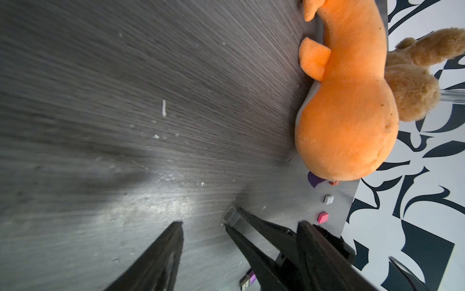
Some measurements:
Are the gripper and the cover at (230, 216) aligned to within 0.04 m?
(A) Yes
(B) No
B
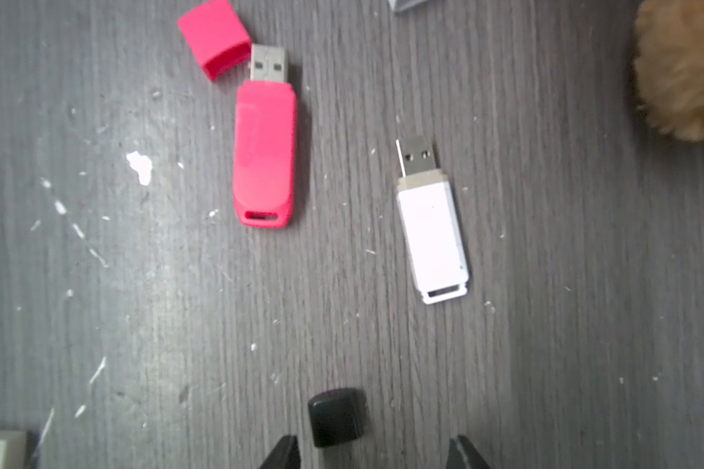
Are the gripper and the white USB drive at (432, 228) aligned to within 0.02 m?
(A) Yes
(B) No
B
